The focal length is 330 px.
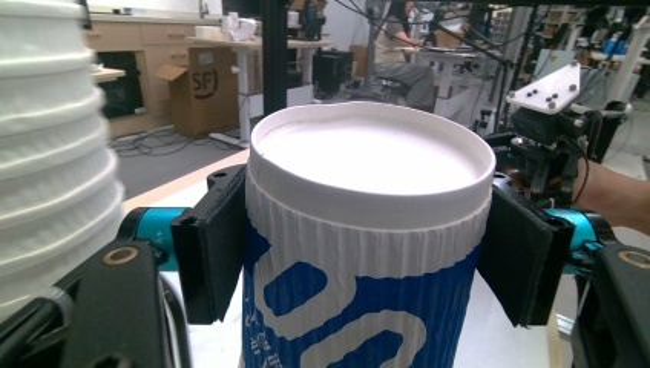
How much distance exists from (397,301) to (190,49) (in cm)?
261.6

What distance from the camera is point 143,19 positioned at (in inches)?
95.94

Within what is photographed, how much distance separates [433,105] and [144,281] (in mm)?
3467

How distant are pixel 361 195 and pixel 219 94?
275.4 centimetres

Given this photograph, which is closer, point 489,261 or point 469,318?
point 489,261

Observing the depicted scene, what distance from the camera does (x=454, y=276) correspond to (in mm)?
78

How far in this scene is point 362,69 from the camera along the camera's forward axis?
5.215 metres

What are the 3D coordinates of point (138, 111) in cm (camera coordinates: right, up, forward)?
(-146.6, 57.0, 260.1)

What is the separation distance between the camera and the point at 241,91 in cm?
228.5

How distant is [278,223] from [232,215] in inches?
0.65

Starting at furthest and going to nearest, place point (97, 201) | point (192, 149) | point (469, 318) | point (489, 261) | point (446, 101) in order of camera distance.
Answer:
point (446, 101) → point (192, 149) → point (469, 318) → point (97, 201) → point (489, 261)

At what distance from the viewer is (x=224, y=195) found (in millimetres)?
85

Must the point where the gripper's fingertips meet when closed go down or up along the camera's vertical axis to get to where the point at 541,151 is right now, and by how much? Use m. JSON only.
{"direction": "up", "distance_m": 0.039}

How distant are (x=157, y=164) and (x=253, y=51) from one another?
3.189 ft

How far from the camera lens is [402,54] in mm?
3090

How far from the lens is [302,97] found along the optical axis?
2742mm

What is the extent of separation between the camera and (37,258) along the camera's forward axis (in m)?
0.102

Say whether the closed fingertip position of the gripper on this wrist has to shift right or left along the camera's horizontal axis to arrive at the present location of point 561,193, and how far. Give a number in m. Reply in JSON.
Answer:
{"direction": "right", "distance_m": 0.193}

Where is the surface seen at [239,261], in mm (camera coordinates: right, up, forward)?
(-23, -21, 91)

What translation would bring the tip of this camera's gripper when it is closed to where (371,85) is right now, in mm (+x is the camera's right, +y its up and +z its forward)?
(655, 1416, 4644)

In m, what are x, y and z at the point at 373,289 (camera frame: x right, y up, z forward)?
(0.010, -0.023, 0.072)

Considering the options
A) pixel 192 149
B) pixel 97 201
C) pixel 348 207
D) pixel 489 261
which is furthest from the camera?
pixel 192 149

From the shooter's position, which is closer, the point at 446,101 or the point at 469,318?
the point at 469,318

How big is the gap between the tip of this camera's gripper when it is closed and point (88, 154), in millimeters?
94

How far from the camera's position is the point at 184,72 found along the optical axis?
7.774 ft

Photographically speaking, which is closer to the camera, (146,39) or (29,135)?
(29,135)
